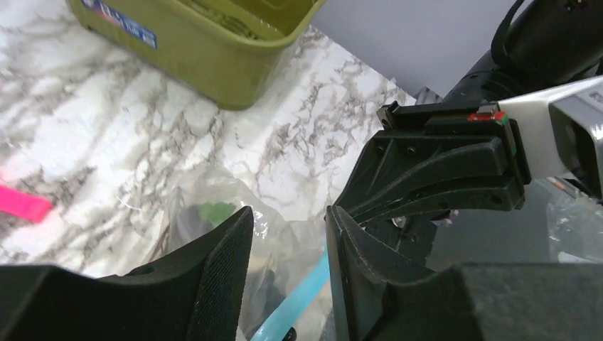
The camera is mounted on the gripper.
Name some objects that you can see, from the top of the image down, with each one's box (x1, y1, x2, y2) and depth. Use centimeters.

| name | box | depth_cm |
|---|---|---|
| olive green plastic bin | [68, 0, 326, 110] | 39.7 |
| bright pink object | [0, 186, 52, 222] | 34.8 |

